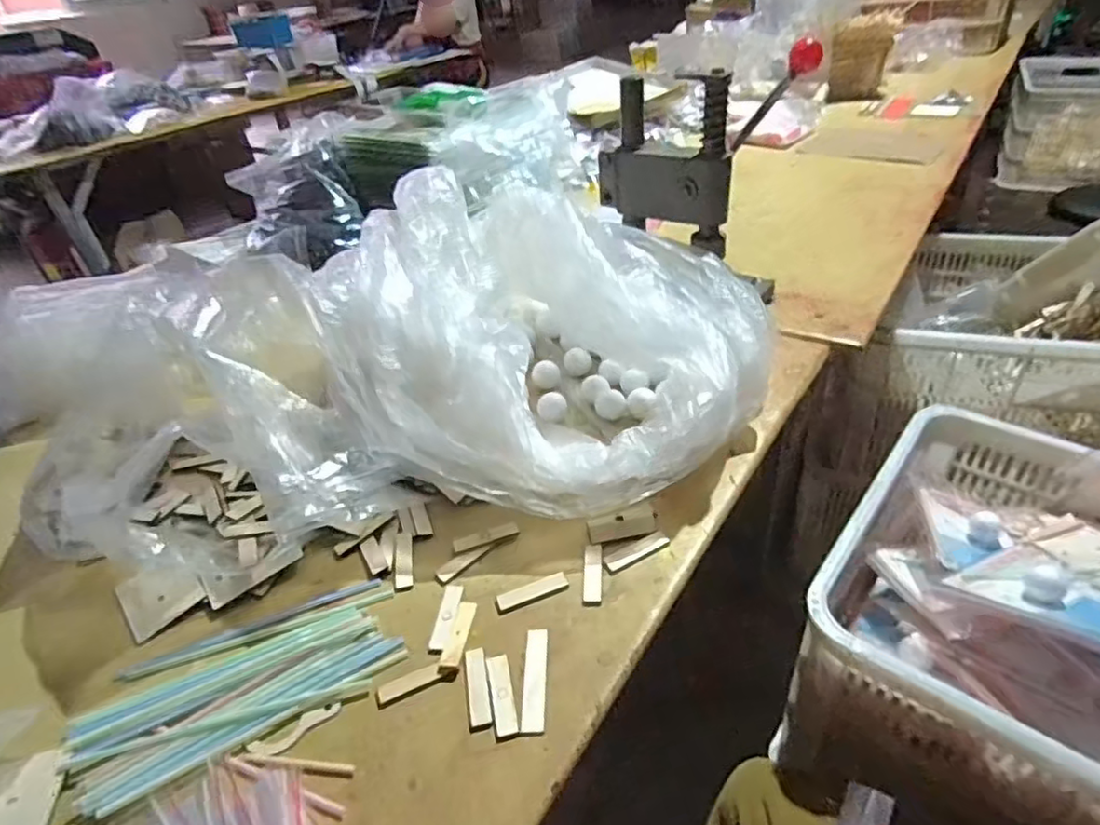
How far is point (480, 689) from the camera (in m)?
0.459
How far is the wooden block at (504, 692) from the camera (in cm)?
45.4
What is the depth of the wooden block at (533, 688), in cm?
46.3
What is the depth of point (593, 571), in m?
0.534
